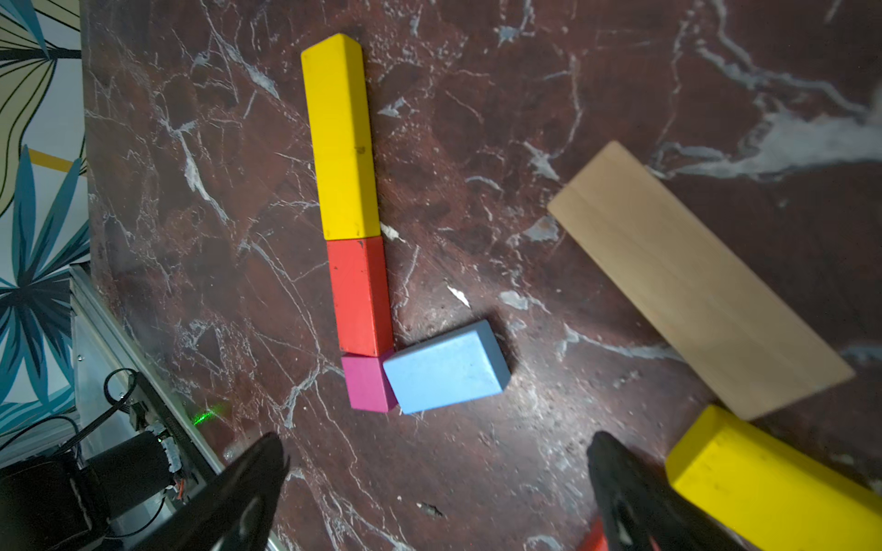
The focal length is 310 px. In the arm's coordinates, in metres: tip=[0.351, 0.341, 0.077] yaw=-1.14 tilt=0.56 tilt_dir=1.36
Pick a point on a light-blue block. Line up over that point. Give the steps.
Light-blue block: at (451, 370)
Spot straight below the gripper: (485, 377)
Error right in the image ≈ -0.017 m
Error up in the image ≈ -0.001 m
Image right, in the arm's axes = (cos(yaw), sin(yaw)) = (cos(-1.14), sin(-1.14)) = (0.418, -0.909)
Image up, in the arm's axes = (-sin(yaw), cos(yaw)) = (0.909, 0.418)
Move = error right × image right + error up × image up = -0.017 × (0.418, -0.909) + (-0.001) × (0.909, 0.418) = (-0.008, 0.015) m
Goal = tip + move = (0.351, 0.341) + (-0.008, 0.015) = (0.343, 0.356) m
Length of the move = √((-0.008)² + 0.015²) = 0.017 m
Lined up already (within 0.02 m)? 0.017 < 0.02, so yes
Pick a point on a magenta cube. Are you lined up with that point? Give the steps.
Magenta cube: at (372, 396)
Spot straight below the gripper: (485, 377)
Error right in the image ≈ -0.067 m
Error up in the image ≈ -0.028 m
Image right, in the arm's axes = (cos(yaw), sin(yaw)) = (cos(-1.14), sin(-1.14)) = (0.418, -0.909)
Image up, in the arm's axes = (-sin(yaw), cos(yaw)) = (0.909, 0.418)
Move = error right × image right + error up × image up = -0.067 × (0.418, -0.909) + (-0.028) × (0.909, 0.418) = (-0.053, 0.049) m
Goal = tip + move = (0.351, 0.341) + (-0.053, 0.049) = (0.298, 0.390) m
Length of the move = √((-0.053)² + 0.049²) = 0.072 m
Lined up (within 0.02 m)? 0.072 ≥ 0.02, so no
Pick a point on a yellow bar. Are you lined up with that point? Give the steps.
Yellow bar: at (332, 62)
Spot straight below the gripper: (485, 377)
Error right in the image ≈ -0.079 m
Error up in the image ≈ 0.135 m
Image right, in the arm's axes = (cos(yaw), sin(yaw)) = (cos(-1.14), sin(-1.14)) = (0.418, -0.909)
Image up, in the arm's axes = (-sin(yaw), cos(yaw)) = (0.909, 0.418)
Move = error right × image right + error up × image up = -0.079 × (0.418, -0.909) + 0.135 × (0.909, 0.418) = (0.090, 0.128) m
Goal = tip + move = (0.351, 0.341) + (0.090, 0.128) = (0.441, 0.469) m
Length of the move = √(0.090² + 0.128²) = 0.156 m
Lined up (within 0.02 m)? 0.156 ≥ 0.02, so no
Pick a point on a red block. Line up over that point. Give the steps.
Red block: at (356, 259)
Spot straight below the gripper: (485, 377)
Error right in the image ≈ -0.071 m
Error up in the image ≈ 0.046 m
Image right, in the arm's axes = (cos(yaw), sin(yaw)) = (cos(-1.14), sin(-1.14)) = (0.418, -0.909)
Image up, in the arm's axes = (-sin(yaw), cos(yaw)) = (0.909, 0.418)
Move = error right × image right + error up × image up = -0.071 × (0.418, -0.909) + 0.046 × (0.909, 0.418) = (0.012, 0.084) m
Goal = tip + move = (0.351, 0.341) + (0.012, 0.084) = (0.363, 0.425) m
Length of the move = √(0.012² + 0.084²) = 0.085 m
Lined up already (within 0.02 m)? 0.085 ≥ 0.02, so no
